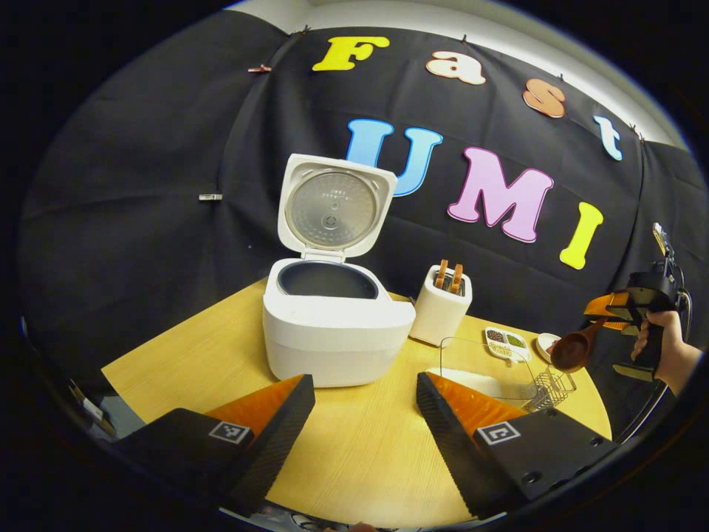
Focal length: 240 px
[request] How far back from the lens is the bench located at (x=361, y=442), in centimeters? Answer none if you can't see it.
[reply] 26.3
